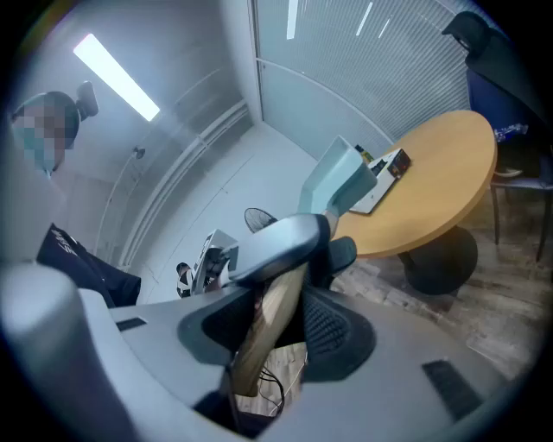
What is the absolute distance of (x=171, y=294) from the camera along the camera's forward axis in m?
1.982

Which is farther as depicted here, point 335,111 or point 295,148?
point 295,148

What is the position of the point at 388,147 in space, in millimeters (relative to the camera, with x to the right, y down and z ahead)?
(1024, -678, 890)

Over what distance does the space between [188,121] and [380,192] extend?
8.507ft

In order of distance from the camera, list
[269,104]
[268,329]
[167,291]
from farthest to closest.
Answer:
[167,291]
[269,104]
[268,329]

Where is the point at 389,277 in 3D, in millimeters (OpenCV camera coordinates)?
(877, 446, 788)

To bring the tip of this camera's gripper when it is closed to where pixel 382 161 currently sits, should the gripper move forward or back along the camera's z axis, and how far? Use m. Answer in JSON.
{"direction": "forward", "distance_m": 0.327}

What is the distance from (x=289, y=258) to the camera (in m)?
0.068

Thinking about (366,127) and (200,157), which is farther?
(200,157)

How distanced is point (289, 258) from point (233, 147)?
2633 mm

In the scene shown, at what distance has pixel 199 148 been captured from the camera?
1752mm

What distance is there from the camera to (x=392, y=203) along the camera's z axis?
1.181ft

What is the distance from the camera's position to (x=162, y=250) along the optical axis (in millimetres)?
2037

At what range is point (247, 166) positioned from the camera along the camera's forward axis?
2135 millimetres

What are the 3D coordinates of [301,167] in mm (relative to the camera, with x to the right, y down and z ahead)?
(414, -879, 2062)

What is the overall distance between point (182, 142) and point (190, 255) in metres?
1.920

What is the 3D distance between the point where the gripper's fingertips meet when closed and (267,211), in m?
1.984

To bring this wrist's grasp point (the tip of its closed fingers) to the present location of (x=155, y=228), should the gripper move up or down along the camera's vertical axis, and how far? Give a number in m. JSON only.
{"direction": "down", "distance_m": 0.100}

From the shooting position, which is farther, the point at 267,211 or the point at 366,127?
the point at 267,211

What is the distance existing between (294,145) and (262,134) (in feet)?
2.127

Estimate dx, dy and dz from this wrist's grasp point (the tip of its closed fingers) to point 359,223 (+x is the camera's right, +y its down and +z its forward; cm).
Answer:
(34.4, -4.3, 38.0)

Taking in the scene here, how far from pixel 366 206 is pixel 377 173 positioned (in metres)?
0.176

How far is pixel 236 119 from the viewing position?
1874mm

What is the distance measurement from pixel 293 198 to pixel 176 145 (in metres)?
2.120

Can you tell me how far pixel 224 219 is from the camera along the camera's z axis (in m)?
2.078

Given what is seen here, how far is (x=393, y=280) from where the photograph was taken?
74.1 centimetres

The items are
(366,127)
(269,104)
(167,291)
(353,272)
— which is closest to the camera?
(366,127)
